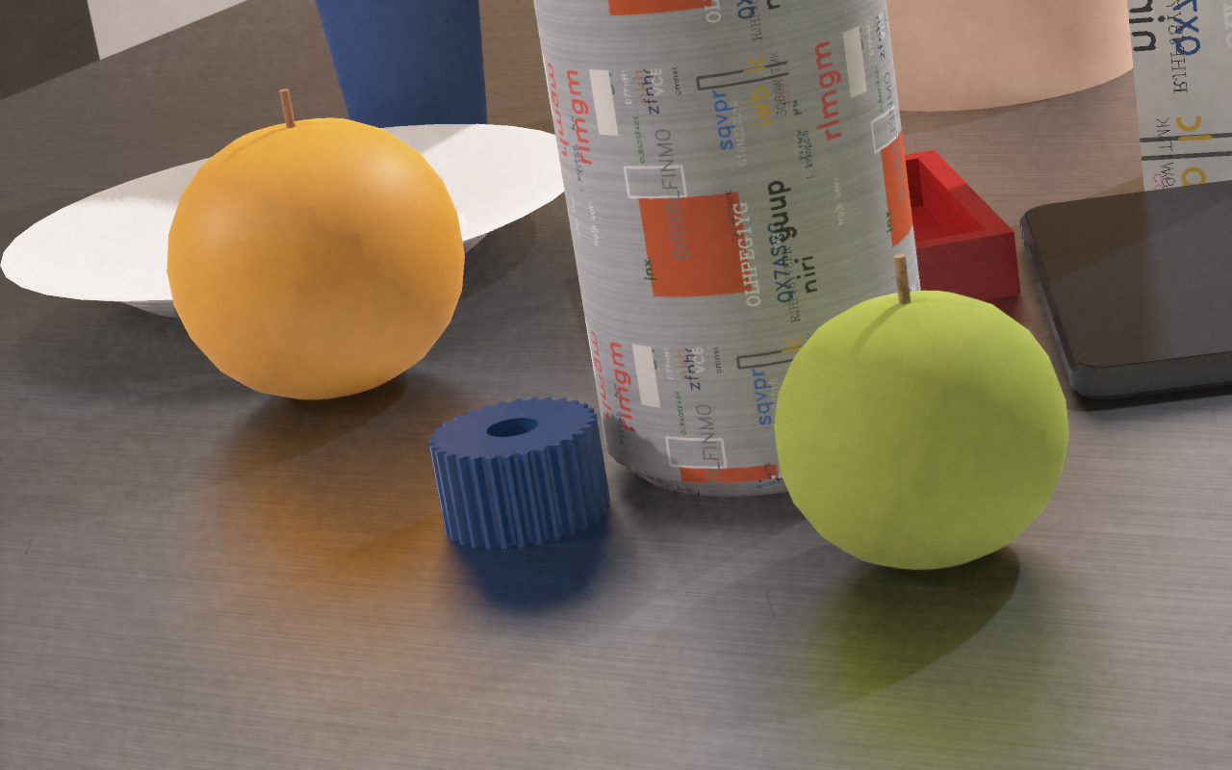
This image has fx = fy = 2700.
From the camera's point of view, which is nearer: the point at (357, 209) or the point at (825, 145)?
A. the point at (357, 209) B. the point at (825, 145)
B
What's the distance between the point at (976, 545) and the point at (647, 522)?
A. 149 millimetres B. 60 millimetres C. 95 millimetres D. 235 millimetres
C
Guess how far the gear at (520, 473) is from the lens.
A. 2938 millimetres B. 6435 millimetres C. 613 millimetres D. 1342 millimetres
C
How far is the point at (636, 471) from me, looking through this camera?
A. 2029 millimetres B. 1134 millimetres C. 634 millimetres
C
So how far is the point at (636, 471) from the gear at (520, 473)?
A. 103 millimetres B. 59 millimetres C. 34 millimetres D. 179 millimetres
C
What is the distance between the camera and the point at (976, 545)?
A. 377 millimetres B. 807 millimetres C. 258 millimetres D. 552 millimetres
D
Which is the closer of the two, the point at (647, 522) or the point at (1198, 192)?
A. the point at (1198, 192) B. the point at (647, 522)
B
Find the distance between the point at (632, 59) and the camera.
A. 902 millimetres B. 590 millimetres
B
